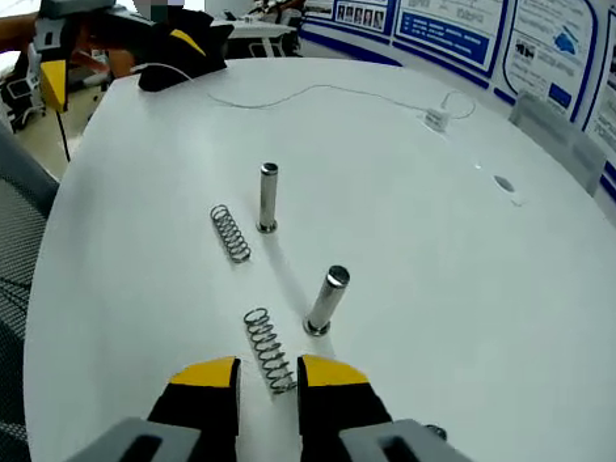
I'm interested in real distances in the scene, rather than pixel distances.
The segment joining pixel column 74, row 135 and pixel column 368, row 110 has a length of 267 centimetres.
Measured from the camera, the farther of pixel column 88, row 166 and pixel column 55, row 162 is pixel column 55, row 162.
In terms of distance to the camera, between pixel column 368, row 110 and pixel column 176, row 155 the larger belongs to pixel column 368, row 110.
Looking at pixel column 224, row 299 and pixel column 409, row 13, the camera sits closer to pixel column 224, row 299.
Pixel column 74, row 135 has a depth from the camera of 175 centimetres.
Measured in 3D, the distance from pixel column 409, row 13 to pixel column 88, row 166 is 293 centimetres.
